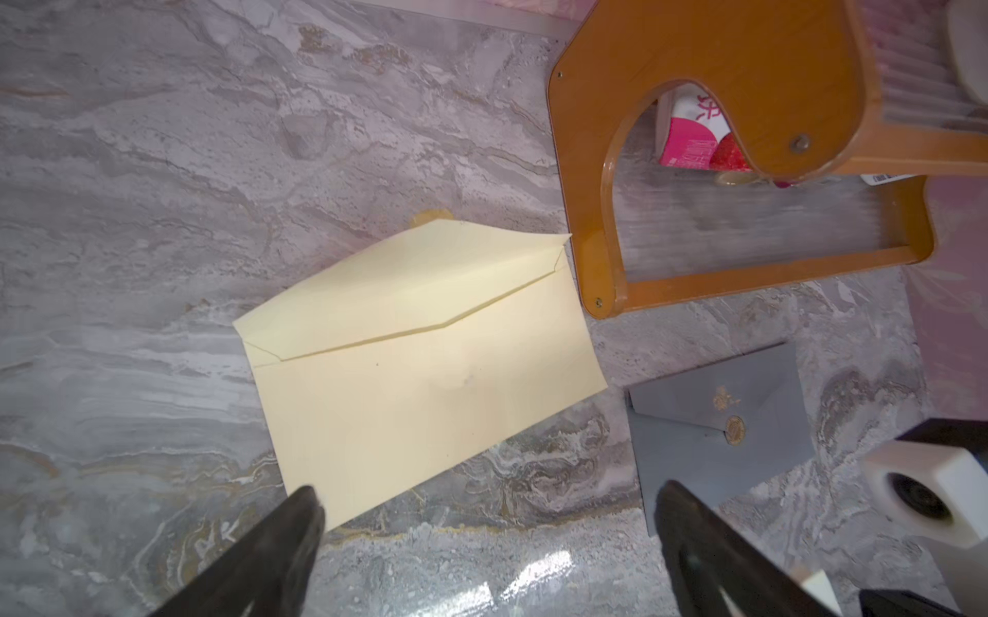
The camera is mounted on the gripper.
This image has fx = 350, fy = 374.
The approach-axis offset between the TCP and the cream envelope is 128 mm.
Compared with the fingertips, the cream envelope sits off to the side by 41 mm left.
